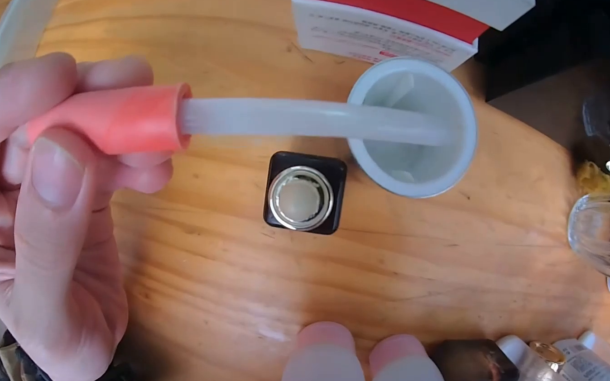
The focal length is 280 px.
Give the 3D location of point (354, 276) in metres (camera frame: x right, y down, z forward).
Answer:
(0.025, 0.043, 0.134)

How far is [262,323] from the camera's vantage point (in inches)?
5.47

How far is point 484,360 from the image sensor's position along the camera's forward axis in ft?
0.344

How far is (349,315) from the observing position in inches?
5.37

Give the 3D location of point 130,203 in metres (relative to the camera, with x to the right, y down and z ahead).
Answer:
(-0.100, 0.007, 0.137)

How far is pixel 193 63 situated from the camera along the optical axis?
0.132 meters

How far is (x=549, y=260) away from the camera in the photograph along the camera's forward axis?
125 mm

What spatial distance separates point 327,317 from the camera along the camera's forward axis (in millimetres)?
137

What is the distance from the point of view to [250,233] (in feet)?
0.446

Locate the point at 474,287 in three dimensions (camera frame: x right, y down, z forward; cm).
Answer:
(9.6, 5.4, 13.0)

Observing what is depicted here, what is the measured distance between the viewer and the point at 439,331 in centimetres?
13.4

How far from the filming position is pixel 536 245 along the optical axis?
0.125 metres
